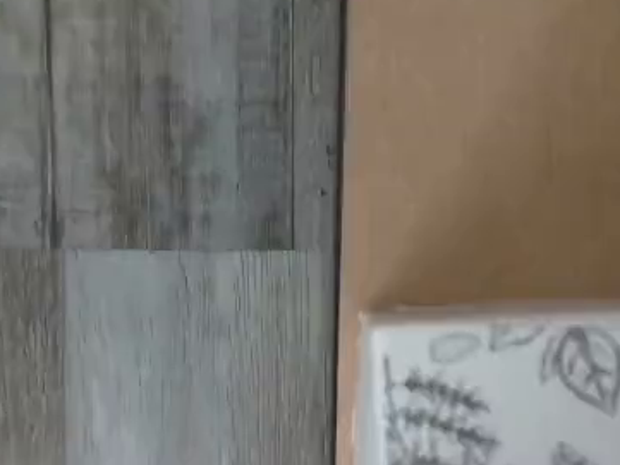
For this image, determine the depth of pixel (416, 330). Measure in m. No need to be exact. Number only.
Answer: 0.11
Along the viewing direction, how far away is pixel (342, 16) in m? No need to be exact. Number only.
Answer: 0.37
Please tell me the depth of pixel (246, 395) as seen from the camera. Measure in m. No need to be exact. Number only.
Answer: 0.37
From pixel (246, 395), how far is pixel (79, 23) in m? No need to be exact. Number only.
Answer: 0.15
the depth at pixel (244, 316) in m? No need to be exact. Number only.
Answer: 0.37
